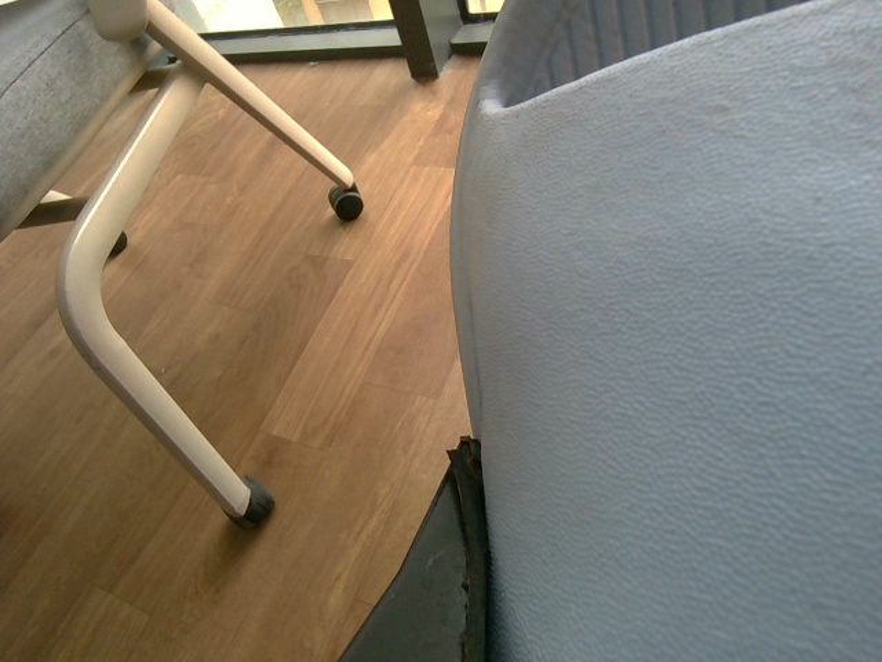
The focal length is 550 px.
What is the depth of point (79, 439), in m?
0.810
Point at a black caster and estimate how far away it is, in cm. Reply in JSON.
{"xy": [347, 203], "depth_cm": 93.5}
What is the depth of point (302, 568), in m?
0.611
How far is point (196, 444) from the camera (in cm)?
58.6
